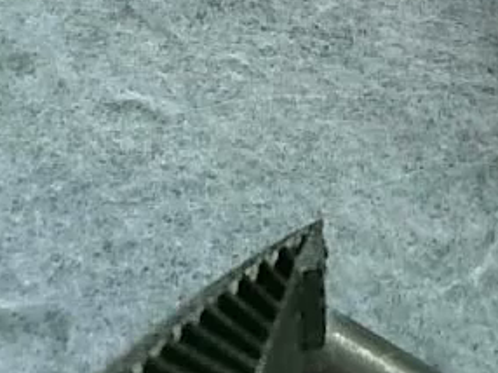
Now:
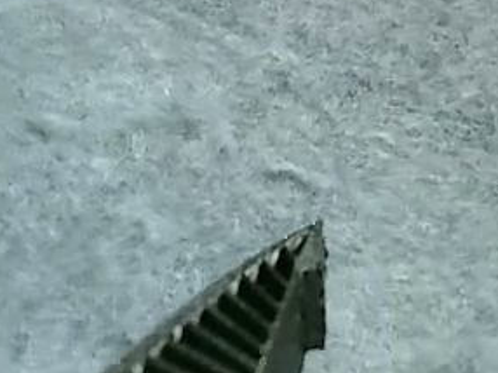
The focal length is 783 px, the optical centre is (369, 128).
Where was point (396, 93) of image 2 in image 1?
[248, 11]
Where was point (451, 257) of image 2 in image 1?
[311, 176]
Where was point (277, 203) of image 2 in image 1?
[123, 134]
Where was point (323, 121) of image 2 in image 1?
[170, 45]
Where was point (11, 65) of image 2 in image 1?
out of view
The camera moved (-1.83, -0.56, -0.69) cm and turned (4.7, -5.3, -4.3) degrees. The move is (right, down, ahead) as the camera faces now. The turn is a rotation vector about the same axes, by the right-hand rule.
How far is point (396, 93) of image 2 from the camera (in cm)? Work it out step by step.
Match in image 1: (248, 11)
Lens distortion: small
Corrected for the turn = (248, 11) rotated by (-4.7, 5.3, 4.3) degrees = (329, 71)
Shift in x = 329 - 396 = -67 px
Pixels from centre = 329 - 369 = -40 px
Depth = (focal length · move right - pixels from centre · move ahead) / shift = (783 · (-1.83) - (-40) · (-0.69)) / (-67) = (-1432.89 - 27.6) / (-67) = -1460.49 / (-67) = 21.8 cm
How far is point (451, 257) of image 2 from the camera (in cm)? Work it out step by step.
Match in image 1: (311, 176)
Lens distortion: small
Corrected for the turn = (311, 176) rotated by (-4.7, 5.3, 4.3) degrees = (377, 239)
Shift in x = 377 - 451 = -74 px
Pixels from centre = 377 - 369 = 8 px
Depth = (focal length · move right - pixels from centre · move ahead) / shift = (783 · (-1.83) - 8 · (-0.69)) / (-74) = (-1432.89 - (-5.52)) / (-74) = -1427.37 / (-74) = 19.3 cm
